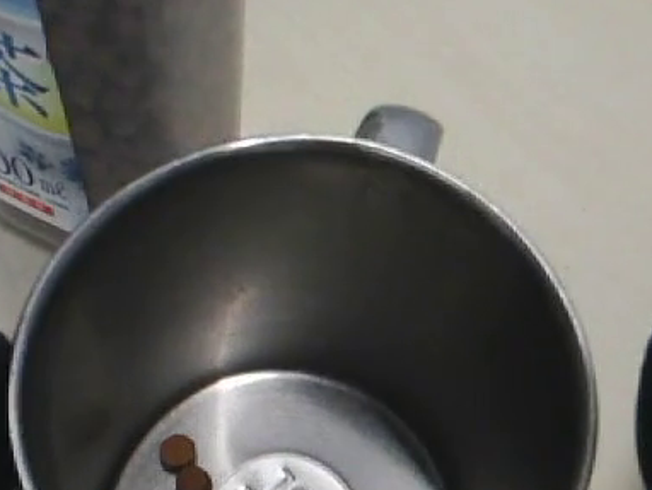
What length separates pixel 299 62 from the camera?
275 mm

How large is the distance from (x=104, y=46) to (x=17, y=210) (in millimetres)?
70

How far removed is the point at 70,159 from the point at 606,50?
195mm

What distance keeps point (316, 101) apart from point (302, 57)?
0.021 metres

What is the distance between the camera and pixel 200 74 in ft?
0.597

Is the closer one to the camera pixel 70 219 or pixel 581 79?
pixel 70 219

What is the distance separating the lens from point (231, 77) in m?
0.200

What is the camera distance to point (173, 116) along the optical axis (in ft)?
0.599

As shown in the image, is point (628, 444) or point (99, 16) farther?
point (628, 444)

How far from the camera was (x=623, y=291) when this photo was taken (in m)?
0.231

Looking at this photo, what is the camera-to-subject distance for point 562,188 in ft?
0.825

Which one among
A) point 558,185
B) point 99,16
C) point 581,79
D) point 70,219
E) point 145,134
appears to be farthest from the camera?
point 581,79

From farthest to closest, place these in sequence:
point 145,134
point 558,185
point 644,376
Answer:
point 558,185
point 145,134
point 644,376

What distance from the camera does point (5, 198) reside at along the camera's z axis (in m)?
0.208

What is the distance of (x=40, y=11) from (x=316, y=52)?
141mm

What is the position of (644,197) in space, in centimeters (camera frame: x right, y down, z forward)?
(9.4, -1.4, 25.2)

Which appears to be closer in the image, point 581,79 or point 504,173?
point 504,173

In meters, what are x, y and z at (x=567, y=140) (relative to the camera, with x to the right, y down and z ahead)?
(0.075, -0.033, 0.264)

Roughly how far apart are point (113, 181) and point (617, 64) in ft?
0.605

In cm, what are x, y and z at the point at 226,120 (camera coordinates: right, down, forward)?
(-2.5, -3.1, 20.7)

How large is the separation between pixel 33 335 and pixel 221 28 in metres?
0.092

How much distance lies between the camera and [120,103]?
0.560 feet

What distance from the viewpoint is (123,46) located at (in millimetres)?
159
